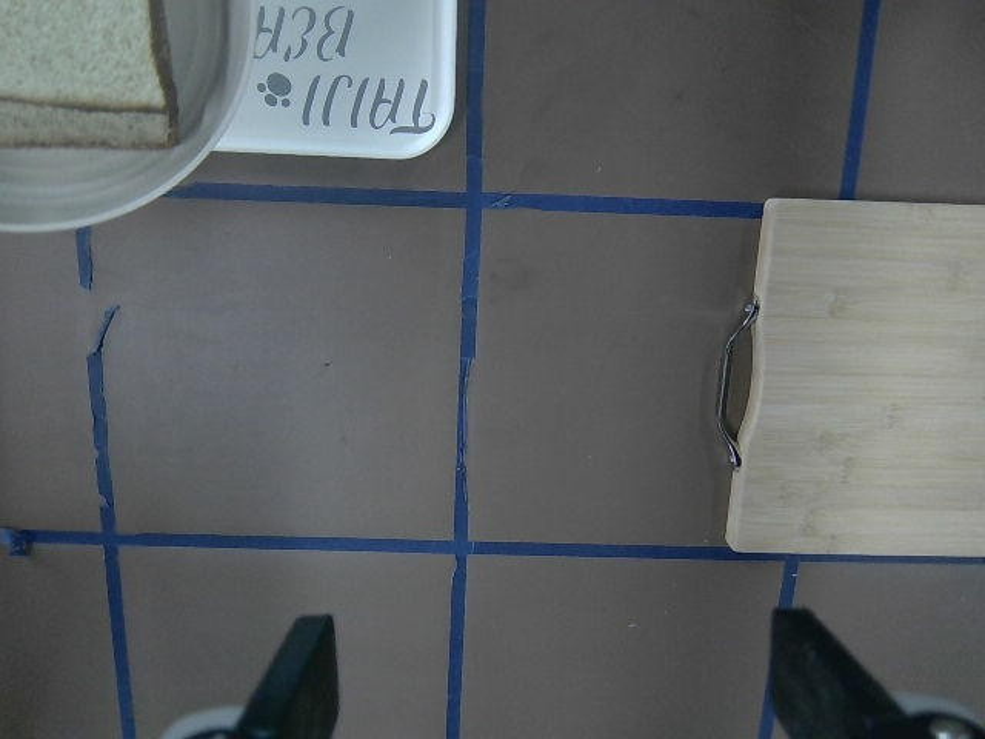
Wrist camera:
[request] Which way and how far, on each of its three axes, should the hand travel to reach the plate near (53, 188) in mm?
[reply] Left by 216mm, up by 126mm, forward by 179mm
